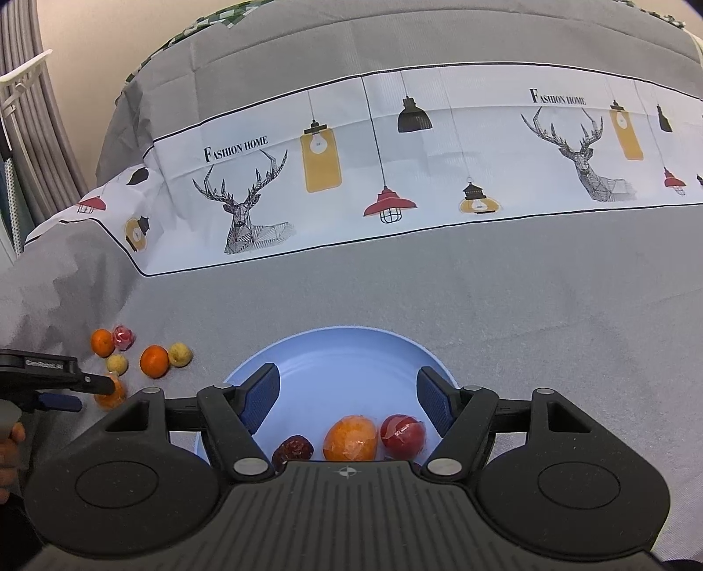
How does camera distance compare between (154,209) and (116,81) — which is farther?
(116,81)

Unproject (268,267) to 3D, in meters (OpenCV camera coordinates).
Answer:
(-0.112, -0.037, 0.454)

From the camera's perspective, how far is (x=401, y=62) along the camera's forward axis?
0.467 meters

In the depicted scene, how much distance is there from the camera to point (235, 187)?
22.02 inches

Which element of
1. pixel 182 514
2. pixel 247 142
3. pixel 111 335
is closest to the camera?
pixel 182 514

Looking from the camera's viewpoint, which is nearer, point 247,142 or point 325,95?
point 325,95

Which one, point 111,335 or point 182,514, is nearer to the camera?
point 182,514

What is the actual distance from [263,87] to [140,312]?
0.443m

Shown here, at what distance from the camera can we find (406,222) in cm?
46.1

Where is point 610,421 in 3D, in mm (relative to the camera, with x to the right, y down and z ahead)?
(197, 96, 175)

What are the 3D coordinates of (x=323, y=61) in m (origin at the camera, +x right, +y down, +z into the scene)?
(-0.044, -0.412, 0.481)

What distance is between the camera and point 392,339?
10.56 inches

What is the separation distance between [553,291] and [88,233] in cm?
63.6

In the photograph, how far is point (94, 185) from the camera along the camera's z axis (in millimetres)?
813

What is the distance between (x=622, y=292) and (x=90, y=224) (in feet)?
2.400

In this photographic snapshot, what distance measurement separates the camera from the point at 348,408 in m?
0.246

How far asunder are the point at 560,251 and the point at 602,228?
108 mm

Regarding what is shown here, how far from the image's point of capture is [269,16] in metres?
0.452

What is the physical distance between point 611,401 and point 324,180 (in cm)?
49.6

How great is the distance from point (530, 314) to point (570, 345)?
53 millimetres

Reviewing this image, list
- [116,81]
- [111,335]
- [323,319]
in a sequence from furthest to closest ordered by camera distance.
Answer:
[116,81]
[111,335]
[323,319]

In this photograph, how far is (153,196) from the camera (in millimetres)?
550

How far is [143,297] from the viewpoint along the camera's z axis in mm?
460
